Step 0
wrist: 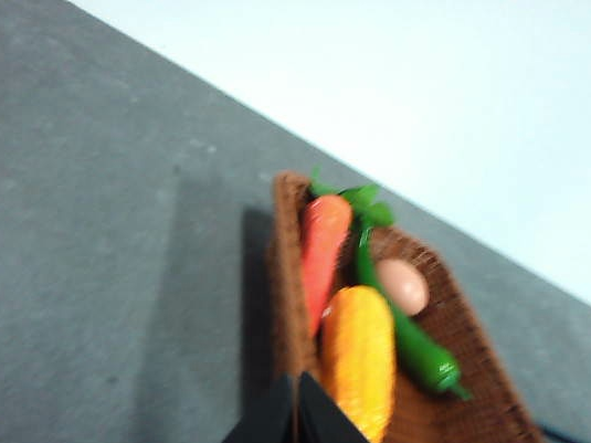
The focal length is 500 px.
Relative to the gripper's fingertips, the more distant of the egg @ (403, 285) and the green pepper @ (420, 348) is the egg.
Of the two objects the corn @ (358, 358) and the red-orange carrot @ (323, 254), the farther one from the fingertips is the red-orange carrot.
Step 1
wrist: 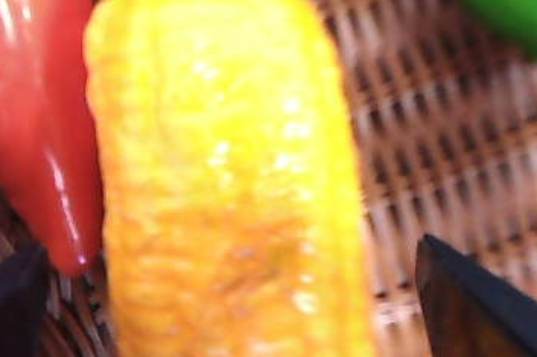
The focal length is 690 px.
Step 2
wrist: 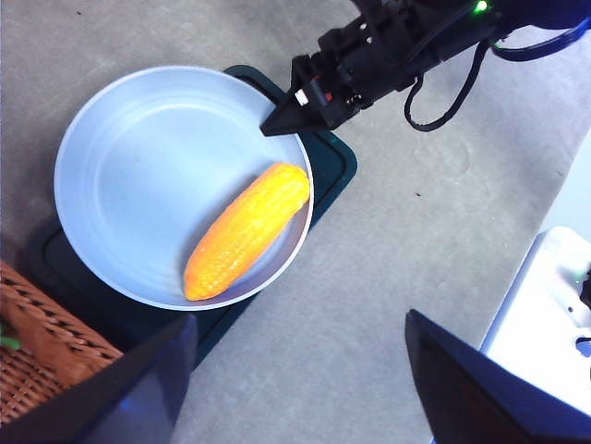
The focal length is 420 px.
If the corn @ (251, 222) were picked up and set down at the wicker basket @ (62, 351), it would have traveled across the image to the left.
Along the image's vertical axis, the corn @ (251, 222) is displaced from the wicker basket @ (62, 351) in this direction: up.
